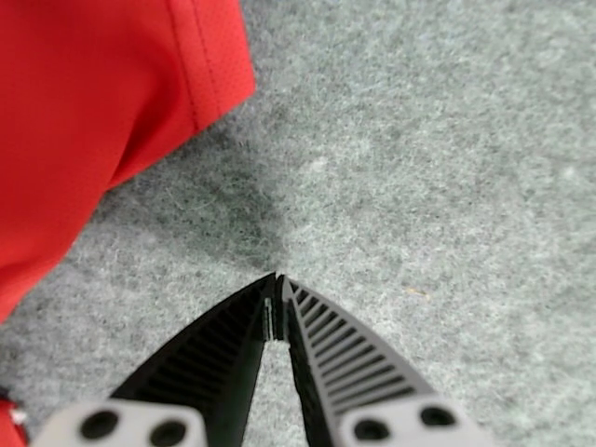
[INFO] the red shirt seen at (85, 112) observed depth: 11 cm
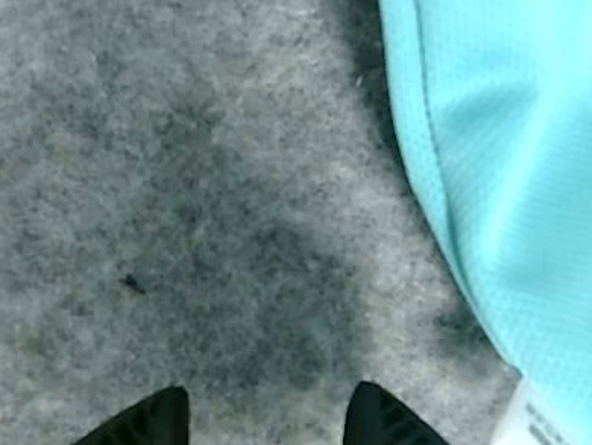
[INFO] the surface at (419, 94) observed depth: 13 cm
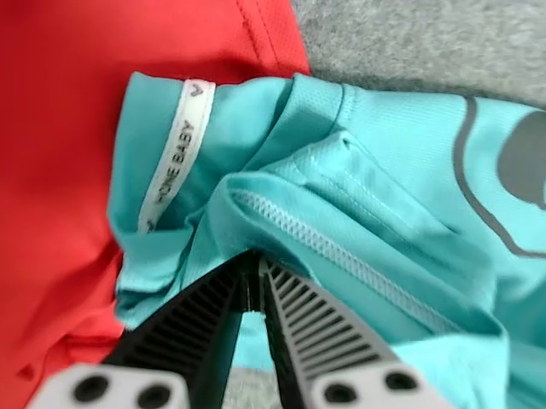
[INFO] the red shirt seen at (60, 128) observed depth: 13 cm
